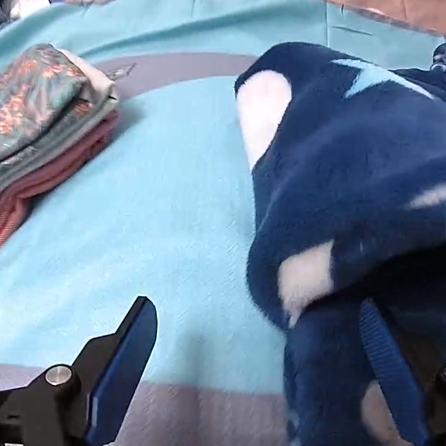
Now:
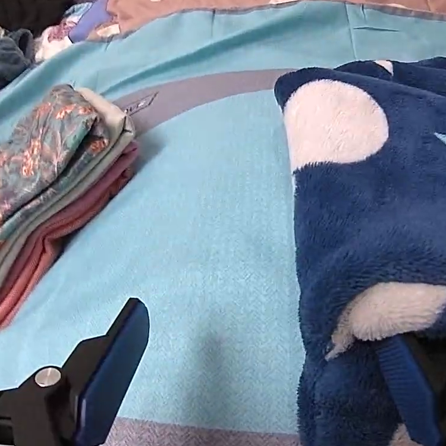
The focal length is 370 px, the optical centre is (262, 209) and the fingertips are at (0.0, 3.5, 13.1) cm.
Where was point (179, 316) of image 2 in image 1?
[162, 280]
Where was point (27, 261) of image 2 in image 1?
out of view
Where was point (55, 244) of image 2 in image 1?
[24, 203]
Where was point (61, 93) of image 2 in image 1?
[47, 52]
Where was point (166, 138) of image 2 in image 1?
[146, 109]
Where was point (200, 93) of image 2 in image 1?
[178, 69]
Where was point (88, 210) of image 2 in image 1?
[61, 172]
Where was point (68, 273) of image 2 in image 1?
[41, 232]
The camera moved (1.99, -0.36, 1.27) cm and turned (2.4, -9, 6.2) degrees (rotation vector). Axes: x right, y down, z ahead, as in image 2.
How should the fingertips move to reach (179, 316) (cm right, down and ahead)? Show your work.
Match in image 1: (162, 280)
Lens distortion: small
Without the rotation = (162, 280) rotated by (-2.4, 9, -6.2) degrees = (230, 301)
Parallax in x = 230 − 179 = 51 px
Pixels from centre = 230 − 262 = -32 px
Depth = (focal length × move right − pixels from centre × move ahead) / parallax = (370 × 1.99 − (-32) × 1.27) / 51 = (736.3 − (-40.64)) / 51 = 776.94 / 51 = 15.2 cm
Right of the camera ≈ -3.6 cm
Down from the camera ≈ 4.6 cm
From the fingertips = (right, down, depth) − fingertips = (-3.6, 4.6, 15.2) − (0.0, 3.5, 13.1) = (-3.6, 1.1, 2.1) cm
Is that point where the fingertips would close? no
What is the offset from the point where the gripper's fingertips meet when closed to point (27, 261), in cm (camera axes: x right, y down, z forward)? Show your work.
Match in image 1: out of view, so can't triangulate
Estimated depth ≈ 23.7 cm
Right of the camera ≈ -17.8 cm
Down from the camera ≈ 4.0 cm
From the fingertips = (right, down, depth) − fingertips = (-17.8, 4.0, 23.7) − (0.0, 3.5, 13.1) = (-17.8, 0.5, 10.6) cm
Is that point where the fingertips would close? no
